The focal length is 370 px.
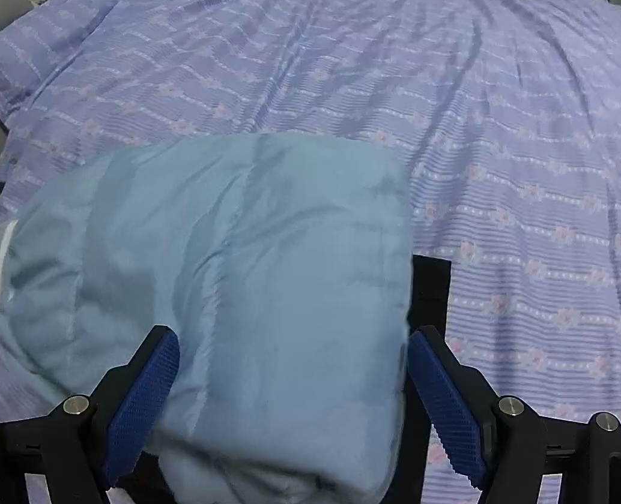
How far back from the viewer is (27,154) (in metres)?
0.41

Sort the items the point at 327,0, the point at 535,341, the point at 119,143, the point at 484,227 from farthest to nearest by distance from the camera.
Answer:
the point at 327,0 → the point at 119,143 → the point at 484,227 → the point at 535,341

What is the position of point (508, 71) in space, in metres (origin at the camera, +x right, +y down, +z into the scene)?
(0.333, -0.291, 0.497)

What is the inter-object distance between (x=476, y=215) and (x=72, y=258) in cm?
37.6

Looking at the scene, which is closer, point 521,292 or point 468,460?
point 468,460

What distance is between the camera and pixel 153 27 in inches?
20.59

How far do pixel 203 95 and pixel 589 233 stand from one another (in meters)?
0.55

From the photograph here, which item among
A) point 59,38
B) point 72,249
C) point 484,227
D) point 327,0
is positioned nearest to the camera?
point 72,249

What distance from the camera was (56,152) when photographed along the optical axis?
0.42 metres

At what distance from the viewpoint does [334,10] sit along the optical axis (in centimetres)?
69.1

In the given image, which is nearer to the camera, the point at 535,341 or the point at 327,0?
the point at 535,341

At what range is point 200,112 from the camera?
480 millimetres

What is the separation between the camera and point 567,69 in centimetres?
49.2

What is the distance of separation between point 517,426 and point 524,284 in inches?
12.48

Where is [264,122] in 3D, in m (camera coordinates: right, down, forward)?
(-0.063, -0.181, 0.494)

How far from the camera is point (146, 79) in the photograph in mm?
478

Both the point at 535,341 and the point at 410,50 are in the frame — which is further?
the point at 410,50

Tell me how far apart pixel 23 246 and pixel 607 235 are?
53.5 centimetres

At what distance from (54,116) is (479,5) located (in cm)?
91.1

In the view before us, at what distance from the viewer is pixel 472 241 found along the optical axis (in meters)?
0.36

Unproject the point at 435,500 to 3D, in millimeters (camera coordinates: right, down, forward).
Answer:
(110, 216, 256)

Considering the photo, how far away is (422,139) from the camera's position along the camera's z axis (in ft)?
1.45

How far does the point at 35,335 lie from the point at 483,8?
3.164 ft
